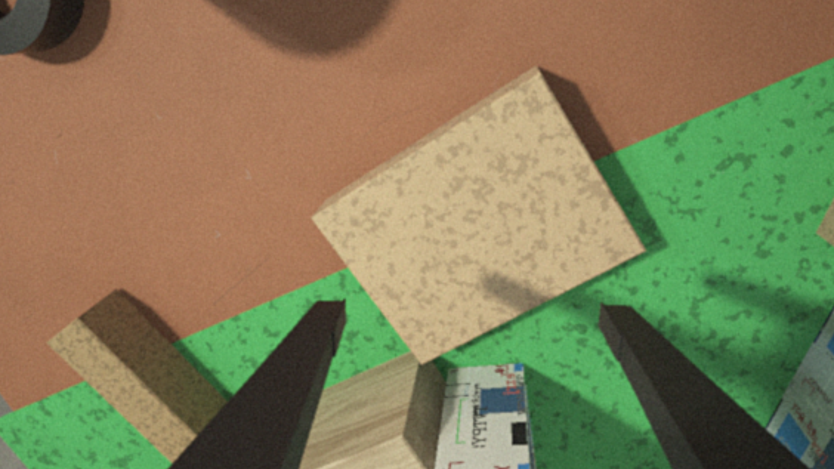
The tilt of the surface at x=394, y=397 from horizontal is 90 degrees.
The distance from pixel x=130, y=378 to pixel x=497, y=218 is 0.177 m.
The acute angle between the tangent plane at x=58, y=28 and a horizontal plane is 90 degrees.
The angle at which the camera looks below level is 66 degrees.
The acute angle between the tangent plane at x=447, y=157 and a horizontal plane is 0 degrees.
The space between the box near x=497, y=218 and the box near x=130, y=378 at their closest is 0.109 m.
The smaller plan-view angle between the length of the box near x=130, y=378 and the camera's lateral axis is 52 degrees.
